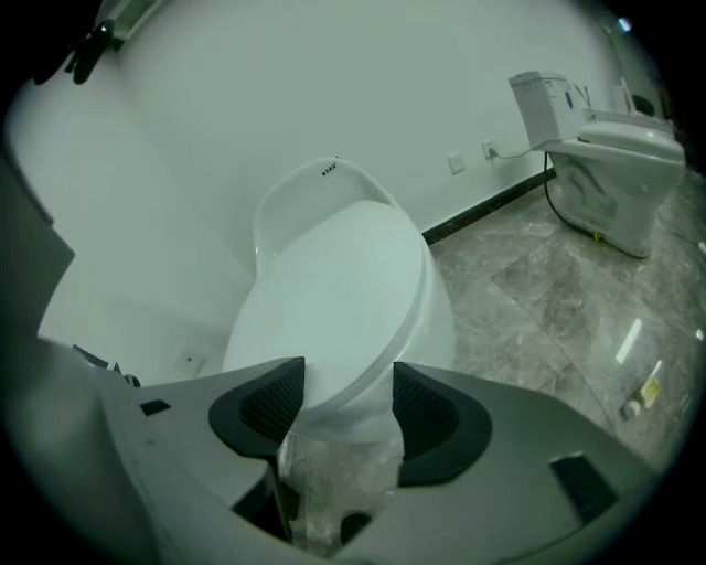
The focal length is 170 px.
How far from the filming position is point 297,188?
16.29 inches

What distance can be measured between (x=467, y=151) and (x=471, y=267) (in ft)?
1.783

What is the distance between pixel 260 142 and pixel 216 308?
2.340 ft

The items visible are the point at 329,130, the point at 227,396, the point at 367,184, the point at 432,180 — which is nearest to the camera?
the point at 227,396

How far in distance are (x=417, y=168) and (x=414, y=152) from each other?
6.8 cm

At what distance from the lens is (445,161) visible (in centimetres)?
58.6

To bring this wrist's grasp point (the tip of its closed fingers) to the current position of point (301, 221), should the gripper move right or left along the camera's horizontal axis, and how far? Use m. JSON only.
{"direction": "left", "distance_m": 0.133}

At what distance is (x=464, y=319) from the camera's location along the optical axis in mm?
452

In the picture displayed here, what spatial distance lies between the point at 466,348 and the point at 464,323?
0.080m

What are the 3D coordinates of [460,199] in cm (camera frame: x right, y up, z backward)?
(53.6, 40.6, -68.2)

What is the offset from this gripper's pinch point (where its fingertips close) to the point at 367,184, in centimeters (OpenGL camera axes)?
(4.6, 29.0, -26.4)

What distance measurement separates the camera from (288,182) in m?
0.411

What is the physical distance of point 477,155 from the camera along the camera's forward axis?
1.813 ft

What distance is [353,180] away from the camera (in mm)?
384

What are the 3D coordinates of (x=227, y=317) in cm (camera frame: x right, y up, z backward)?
(-51.7, -15.0, -59.0)

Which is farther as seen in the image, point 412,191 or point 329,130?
point 412,191

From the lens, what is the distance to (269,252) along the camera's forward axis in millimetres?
440

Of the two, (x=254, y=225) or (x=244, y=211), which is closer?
(x=254, y=225)

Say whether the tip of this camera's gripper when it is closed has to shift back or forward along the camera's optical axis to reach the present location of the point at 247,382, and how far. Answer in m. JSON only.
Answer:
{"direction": "back", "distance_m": 0.053}

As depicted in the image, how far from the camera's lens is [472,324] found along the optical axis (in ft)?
1.394

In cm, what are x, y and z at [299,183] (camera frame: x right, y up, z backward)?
(-14.5, 27.1, -41.0)

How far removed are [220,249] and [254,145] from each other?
20.24 inches

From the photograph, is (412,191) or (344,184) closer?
(344,184)

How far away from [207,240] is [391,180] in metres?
0.895

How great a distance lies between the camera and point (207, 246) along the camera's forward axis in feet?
2.058

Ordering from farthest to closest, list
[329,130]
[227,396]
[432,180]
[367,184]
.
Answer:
[432,180] → [329,130] → [367,184] → [227,396]

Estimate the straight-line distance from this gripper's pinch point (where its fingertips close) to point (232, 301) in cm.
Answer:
75.2
